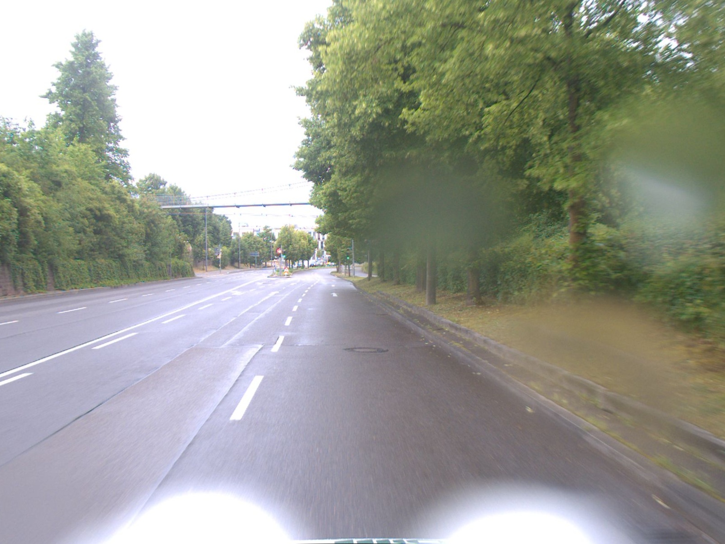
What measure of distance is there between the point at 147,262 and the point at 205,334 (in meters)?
40.2

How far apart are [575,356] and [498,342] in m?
2.34

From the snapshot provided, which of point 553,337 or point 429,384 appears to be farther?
point 553,337

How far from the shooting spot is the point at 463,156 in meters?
17.5

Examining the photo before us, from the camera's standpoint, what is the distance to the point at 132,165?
71233 millimetres

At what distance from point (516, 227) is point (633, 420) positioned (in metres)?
36.8

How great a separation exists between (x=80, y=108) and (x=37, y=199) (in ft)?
109

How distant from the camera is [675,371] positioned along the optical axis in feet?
25.4

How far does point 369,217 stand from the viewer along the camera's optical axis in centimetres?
4548

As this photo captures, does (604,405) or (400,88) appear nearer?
(604,405)

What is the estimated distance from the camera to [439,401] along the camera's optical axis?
337 inches

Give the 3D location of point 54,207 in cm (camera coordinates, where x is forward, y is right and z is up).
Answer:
(3370, -1427, 283)

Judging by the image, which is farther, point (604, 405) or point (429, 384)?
point (429, 384)

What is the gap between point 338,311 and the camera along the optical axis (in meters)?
24.8

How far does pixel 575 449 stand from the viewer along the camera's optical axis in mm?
6419

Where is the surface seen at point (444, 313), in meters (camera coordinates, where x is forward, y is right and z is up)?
(18.70, 2.10, -0.99)

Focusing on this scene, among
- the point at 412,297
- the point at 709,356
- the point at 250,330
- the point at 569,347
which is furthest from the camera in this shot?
the point at 412,297

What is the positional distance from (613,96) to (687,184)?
1603cm

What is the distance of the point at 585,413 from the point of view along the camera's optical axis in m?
7.09

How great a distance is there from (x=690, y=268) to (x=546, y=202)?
32.3 ft

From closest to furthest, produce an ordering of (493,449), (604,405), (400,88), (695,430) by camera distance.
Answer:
(695,430) < (493,449) < (604,405) < (400,88)

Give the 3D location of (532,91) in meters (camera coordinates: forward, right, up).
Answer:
(12.72, 2.95, 2.98)

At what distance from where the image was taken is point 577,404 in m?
7.46
